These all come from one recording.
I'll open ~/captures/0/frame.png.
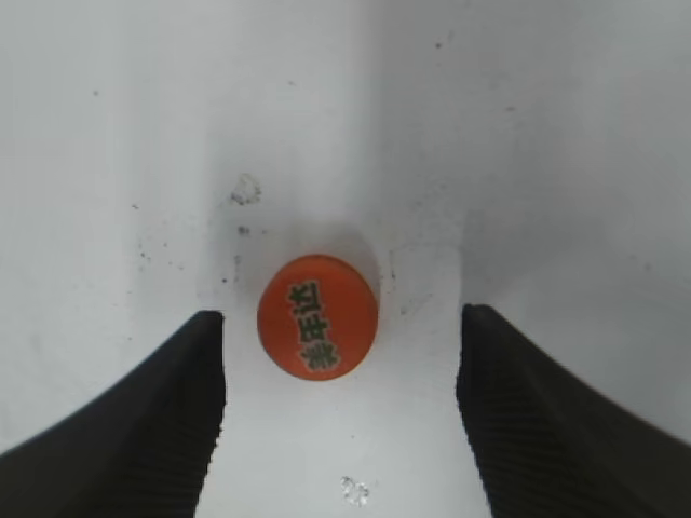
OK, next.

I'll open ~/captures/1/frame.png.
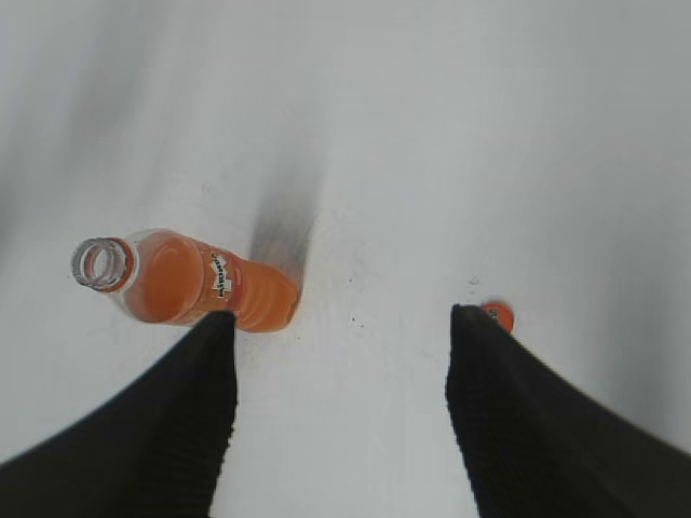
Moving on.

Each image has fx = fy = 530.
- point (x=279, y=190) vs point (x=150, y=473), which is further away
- Point (x=279, y=190)
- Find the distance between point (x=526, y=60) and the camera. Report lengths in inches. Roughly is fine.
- Roughly 19 in
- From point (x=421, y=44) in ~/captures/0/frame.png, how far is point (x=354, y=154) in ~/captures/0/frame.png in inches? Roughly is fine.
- Roughly 1 in
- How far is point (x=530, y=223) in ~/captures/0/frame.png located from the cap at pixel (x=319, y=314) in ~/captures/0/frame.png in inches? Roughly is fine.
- Roughly 2 in
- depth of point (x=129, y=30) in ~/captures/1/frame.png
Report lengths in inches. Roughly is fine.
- Roughly 24 in
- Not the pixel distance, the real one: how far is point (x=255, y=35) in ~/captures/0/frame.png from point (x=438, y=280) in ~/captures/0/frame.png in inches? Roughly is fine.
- Roughly 3 in
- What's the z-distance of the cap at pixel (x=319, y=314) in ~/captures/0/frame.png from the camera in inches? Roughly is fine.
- Roughly 5 in
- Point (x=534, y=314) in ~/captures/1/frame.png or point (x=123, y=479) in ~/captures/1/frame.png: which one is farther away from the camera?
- Point (x=534, y=314) in ~/captures/1/frame.png
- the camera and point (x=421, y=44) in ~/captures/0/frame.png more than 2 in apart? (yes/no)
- Yes
